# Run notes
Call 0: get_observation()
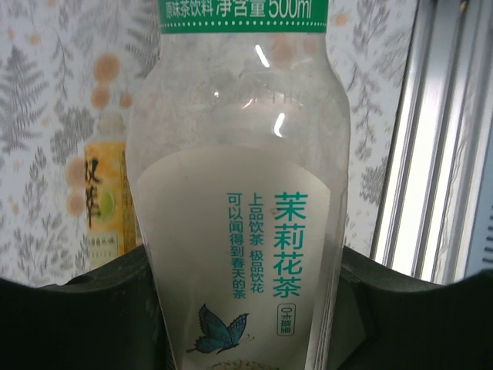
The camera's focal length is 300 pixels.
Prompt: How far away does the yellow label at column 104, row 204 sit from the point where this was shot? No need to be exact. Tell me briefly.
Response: Somewhere near 325 millimeters.

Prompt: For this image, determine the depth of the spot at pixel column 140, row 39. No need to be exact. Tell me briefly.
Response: I'd estimate 398 millimeters.

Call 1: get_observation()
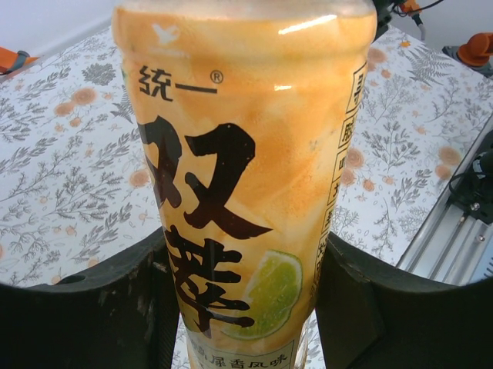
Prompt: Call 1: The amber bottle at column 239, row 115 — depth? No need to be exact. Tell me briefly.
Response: 62 millimeters, roughly.

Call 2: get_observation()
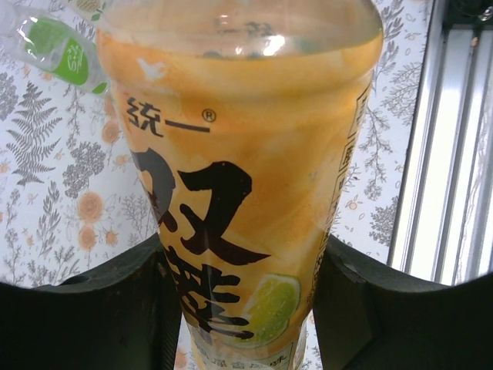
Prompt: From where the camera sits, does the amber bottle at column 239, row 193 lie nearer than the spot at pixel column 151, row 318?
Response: yes

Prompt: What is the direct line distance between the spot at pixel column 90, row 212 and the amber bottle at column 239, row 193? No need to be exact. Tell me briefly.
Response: Around 412 millimeters.

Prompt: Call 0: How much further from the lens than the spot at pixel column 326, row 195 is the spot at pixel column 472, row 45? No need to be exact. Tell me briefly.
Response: It's 254 millimeters deeper.

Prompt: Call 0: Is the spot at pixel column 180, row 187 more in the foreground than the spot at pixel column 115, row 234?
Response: yes

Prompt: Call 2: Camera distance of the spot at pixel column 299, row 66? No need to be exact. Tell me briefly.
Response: Roughly 48 millimeters.

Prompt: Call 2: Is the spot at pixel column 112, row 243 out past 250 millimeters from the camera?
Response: yes

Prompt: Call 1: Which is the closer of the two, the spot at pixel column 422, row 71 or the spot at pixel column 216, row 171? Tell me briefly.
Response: The spot at pixel column 216, row 171 sits closer.

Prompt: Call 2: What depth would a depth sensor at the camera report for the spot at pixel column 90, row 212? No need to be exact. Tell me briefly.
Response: Around 411 millimeters.

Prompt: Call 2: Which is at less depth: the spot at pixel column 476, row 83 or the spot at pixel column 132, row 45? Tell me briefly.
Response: I'd say the spot at pixel column 132, row 45.

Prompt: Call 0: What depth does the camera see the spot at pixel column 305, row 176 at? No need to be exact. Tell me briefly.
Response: Roughly 63 millimeters from the viewpoint.

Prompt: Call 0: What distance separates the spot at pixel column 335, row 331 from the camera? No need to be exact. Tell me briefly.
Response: Looks like 83 millimeters.

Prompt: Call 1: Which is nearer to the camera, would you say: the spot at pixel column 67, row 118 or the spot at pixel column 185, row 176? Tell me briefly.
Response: The spot at pixel column 185, row 176 is the nearer one.

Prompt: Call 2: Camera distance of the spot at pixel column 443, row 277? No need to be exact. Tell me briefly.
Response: The camera is 306 millimeters from the spot at pixel column 443, row 277.

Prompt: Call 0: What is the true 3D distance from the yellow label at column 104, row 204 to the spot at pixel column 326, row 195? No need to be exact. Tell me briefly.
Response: I'd say 310 millimeters.

